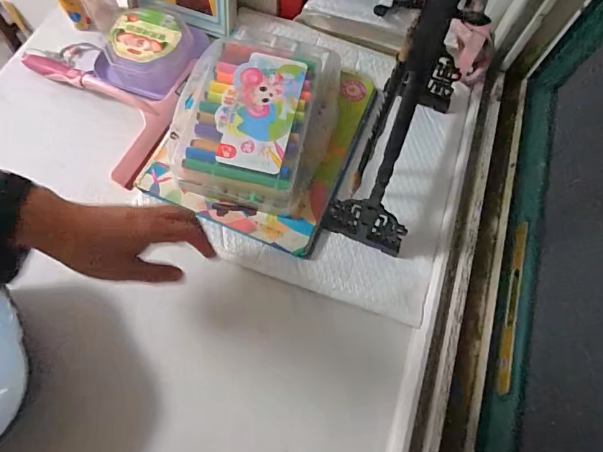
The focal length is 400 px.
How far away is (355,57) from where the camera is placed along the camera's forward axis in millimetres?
610

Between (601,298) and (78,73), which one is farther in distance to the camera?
(78,73)

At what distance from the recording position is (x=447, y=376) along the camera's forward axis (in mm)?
440

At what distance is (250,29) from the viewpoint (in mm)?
580

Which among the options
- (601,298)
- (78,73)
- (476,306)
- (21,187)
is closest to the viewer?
(21,187)

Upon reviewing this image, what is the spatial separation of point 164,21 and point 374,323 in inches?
20.33

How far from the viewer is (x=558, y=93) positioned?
19.65 inches

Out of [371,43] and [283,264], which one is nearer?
[283,264]

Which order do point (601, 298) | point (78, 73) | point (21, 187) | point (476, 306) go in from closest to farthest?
point (21, 187)
point (601, 298)
point (476, 306)
point (78, 73)

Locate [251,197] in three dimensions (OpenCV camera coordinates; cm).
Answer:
(-5.9, -3.6, 47.8)

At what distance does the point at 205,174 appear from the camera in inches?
18.34

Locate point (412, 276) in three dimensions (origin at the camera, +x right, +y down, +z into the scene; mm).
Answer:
(136, 59, 494)

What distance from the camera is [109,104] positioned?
1.874 feet

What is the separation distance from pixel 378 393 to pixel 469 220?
0.242 meters

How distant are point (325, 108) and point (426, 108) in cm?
15.6

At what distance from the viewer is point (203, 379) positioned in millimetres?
478

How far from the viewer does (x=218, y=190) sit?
0.481 metres

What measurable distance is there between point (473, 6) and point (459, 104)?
161mm

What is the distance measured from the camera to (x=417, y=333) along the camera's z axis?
480 millimetres

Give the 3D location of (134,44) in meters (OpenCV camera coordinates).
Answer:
(-0.234, -0.256, 0.544)

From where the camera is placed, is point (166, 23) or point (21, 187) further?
point (166, 23)

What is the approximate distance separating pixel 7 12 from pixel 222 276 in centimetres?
160.7

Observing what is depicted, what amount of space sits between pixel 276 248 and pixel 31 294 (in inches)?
11.17
